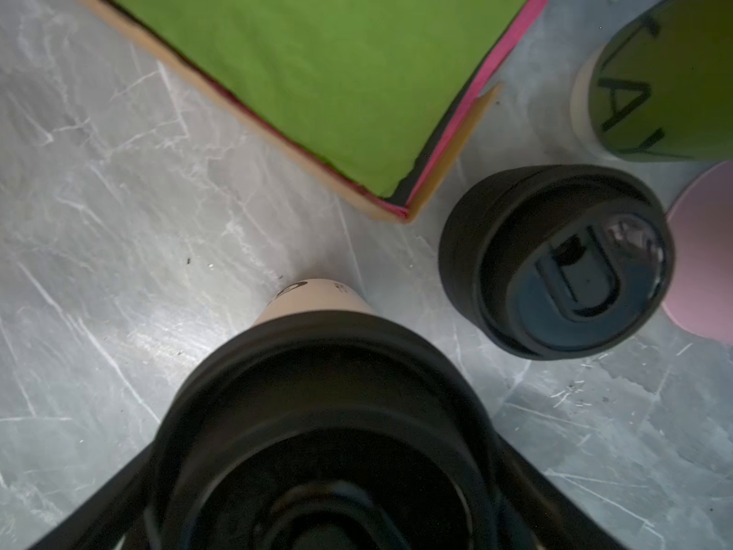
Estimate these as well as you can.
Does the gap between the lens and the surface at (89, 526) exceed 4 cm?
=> Yes.
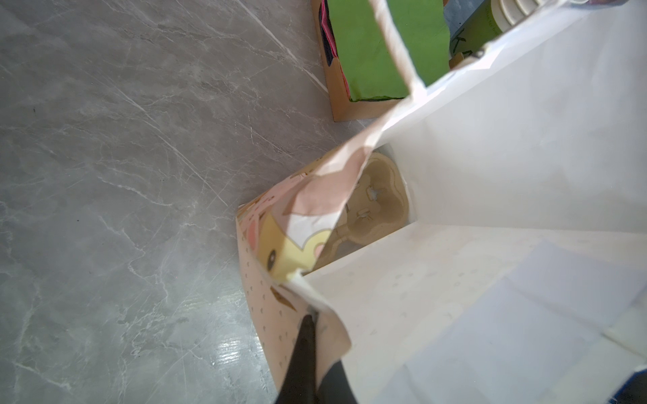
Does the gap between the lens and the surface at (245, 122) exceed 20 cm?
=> Yes.
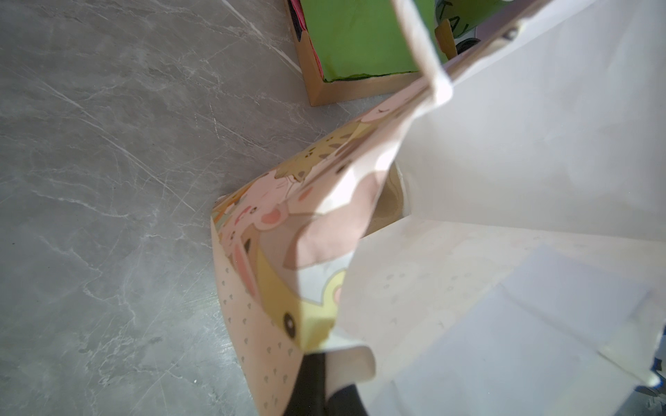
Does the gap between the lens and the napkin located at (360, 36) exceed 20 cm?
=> Yes.
